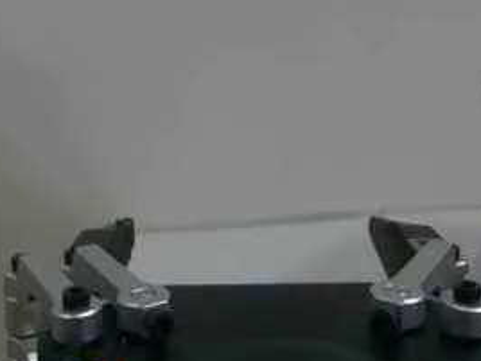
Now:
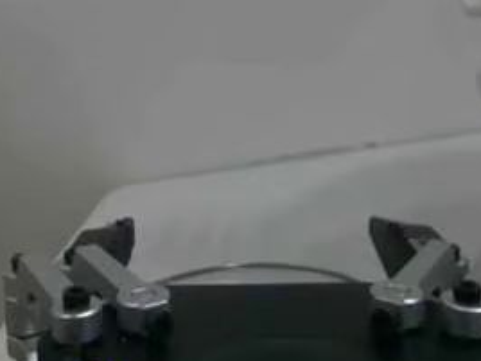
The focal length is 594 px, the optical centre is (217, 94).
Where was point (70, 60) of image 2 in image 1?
[83, 105]
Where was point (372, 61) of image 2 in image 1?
[386, 127]
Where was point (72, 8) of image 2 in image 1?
[88, 53]
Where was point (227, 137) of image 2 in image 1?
[235, 193]
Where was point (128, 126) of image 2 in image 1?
[136, 175]
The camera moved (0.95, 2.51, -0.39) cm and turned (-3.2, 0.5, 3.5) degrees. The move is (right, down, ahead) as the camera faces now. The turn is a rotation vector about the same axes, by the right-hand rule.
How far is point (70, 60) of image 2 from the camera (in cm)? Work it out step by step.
Same point in image 1: (83, 105)
Lens distortion: small
Corrected for the turn = (83, 105) rotated by (3.2, -0.5, -3.5) degrees = (77, 80)
Disparity in y = 80 - 60 = 20 px
Pixels from centre = 80 - 94 = -14 px
Depth = (focal length · move down - pixels from centre · move ahead) / disparity = (594 · 2.51 - (-14) · (-0.39)) / 20 = (1490.94 - 5.46) / 20 = 1485.48 / 20 = 74.3 cm
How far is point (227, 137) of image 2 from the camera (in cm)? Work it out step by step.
Same point in image 1: (235, 193)
Lens distortion: small
Corrected for the turn = (235, 193) rotated by (3.2, -0.5, -3.5) degrees = (235, 158)
Disparity in y = 158 - 137 = 21 px
Pixels from centre = 158 - 94 = 64 px
Depth = (focal length · move down - pixels from centre · move ahead) / disparity = (594 · 2.51 - 64 · (-0.39)) / 21 = (1490.94 - (-24.96)) / 21 = 1515.9 / 21 = 72.2 cm
